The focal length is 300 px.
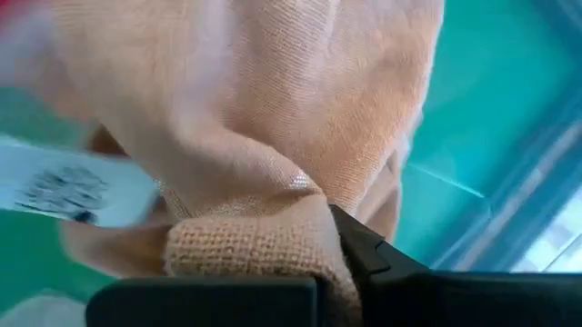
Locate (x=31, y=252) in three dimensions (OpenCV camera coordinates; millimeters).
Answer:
(-162, 54, 180)

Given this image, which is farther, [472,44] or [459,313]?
[472,44]

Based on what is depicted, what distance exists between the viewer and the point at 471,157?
0.255 meters

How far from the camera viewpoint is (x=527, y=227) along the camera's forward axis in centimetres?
28.6

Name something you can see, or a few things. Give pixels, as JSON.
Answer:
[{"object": "pink towel", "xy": [274, 136]}]

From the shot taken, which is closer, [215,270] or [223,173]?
[215,270]

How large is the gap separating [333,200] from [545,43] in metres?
0.260

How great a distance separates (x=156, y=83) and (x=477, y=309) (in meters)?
0.112

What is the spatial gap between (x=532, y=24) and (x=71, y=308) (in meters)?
0.407

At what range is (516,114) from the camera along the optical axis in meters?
0.258

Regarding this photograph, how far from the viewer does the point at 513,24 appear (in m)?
0.241

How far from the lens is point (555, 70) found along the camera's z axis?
0.258 metres

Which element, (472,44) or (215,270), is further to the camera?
(472,44)

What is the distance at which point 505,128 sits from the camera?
0.257m

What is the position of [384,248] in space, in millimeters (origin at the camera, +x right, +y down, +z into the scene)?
(22, 20, 71)

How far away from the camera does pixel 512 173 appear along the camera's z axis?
26.9 centimetres

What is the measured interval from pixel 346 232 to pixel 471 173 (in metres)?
0.227

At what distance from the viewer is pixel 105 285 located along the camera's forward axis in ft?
0.622
